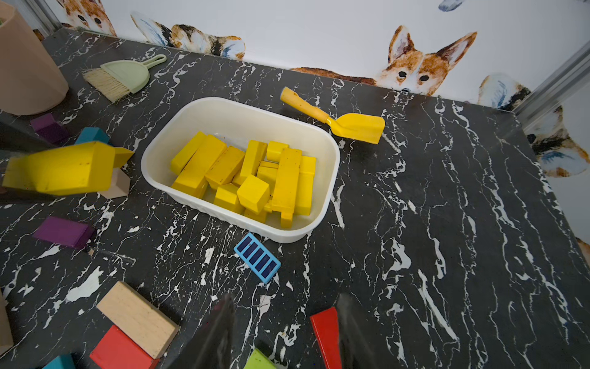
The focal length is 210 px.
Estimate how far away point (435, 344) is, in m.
0.234
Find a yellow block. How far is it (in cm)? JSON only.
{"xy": [226, 167], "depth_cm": 28.8}
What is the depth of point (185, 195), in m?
0.240
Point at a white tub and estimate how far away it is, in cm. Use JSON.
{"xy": [236, 122], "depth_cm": 34.4}
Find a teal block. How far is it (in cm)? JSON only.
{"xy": [93, 133], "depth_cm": 33.0}
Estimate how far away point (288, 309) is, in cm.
24.5
